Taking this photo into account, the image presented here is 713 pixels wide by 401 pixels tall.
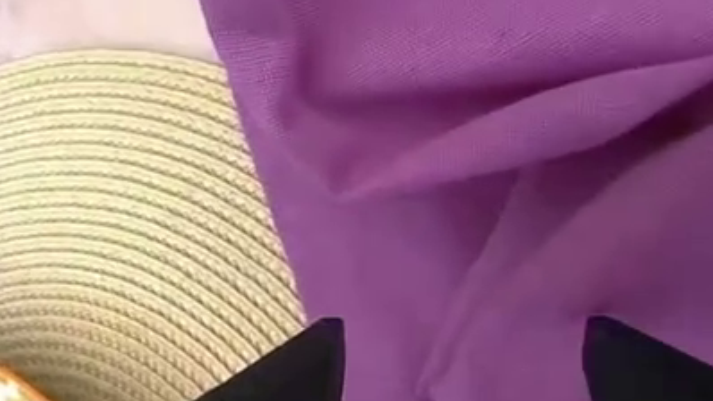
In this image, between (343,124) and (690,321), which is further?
(343,124)

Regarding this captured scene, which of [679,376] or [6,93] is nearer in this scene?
[679,376]

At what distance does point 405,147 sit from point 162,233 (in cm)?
8.6

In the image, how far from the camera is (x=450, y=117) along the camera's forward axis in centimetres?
12.8

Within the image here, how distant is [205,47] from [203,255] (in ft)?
0.205

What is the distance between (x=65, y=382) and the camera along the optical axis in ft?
0.608

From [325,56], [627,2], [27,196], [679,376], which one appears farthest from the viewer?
[27,196]

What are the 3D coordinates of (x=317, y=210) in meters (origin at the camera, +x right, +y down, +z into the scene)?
(-0.009, 0.003, 0.151)

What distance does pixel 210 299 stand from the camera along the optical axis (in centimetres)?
16.8

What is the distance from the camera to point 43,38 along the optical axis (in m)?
0.207

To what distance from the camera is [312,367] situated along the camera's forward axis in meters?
0.081

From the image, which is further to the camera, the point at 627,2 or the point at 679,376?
the point at 627,2

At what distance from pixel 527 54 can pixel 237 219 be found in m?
0.091

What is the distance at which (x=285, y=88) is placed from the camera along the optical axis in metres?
0.139

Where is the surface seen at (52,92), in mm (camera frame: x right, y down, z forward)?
(-98, -35, 200)

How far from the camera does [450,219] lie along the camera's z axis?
13.7 centimetres

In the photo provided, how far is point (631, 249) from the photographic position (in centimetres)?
11.4

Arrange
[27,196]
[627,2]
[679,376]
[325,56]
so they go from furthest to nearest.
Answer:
[27,196] > [325,56] > [627,2] > [679,376]

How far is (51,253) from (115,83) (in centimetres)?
5.8

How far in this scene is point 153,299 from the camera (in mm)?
176

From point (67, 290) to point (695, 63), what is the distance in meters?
0.184

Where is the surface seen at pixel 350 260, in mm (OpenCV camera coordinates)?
(-1, 15, 147)

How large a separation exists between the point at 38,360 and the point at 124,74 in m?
0.095
